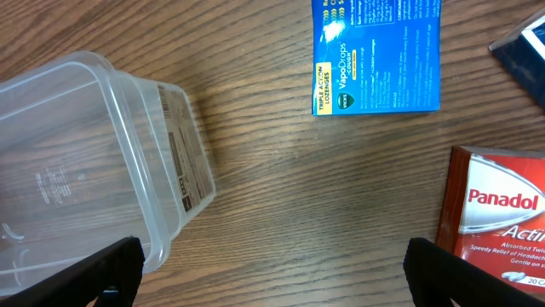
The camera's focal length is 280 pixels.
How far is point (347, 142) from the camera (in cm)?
21.9
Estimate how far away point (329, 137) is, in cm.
22.2
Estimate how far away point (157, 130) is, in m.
0.176
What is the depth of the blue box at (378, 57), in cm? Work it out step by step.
Physical size ~ 7.6 cm
Edge pixels: (314, 57), (438, 57)
Size in pixels = 438 - 314 = 124 px
Depth = focal length * physical size / size in pixels = 280 * 7.6 / 124 = 17.2 cm
